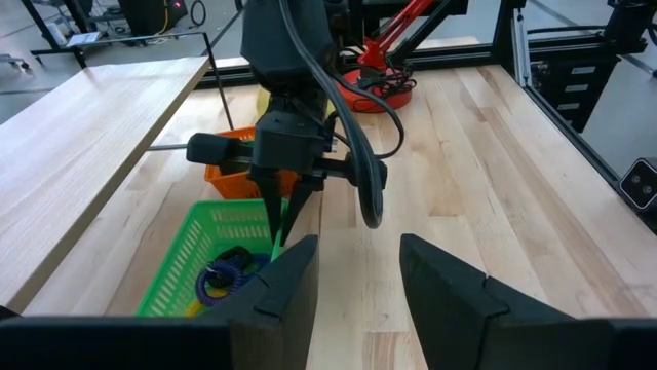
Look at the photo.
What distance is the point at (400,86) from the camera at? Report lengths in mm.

594 mm

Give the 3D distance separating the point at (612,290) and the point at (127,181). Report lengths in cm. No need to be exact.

63 cm

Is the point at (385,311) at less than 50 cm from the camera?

yes

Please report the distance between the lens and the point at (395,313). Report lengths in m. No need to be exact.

0.32 m

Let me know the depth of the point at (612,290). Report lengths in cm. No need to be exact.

32 cm

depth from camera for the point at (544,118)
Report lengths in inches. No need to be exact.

21 in

